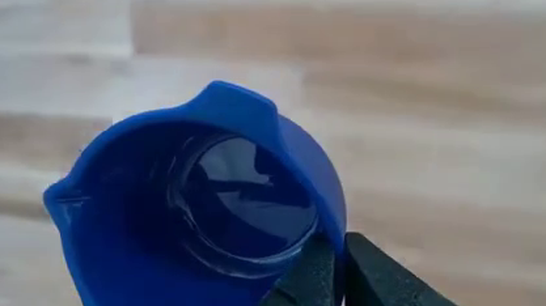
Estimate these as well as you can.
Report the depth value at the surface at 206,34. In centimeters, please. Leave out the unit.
28.4
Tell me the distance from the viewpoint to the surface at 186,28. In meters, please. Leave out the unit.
0.287
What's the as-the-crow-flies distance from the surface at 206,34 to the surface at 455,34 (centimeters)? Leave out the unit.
15.4
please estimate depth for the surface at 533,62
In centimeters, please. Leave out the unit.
23.3
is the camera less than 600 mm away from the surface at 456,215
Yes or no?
yes
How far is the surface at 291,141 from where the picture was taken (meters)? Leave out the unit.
0.103
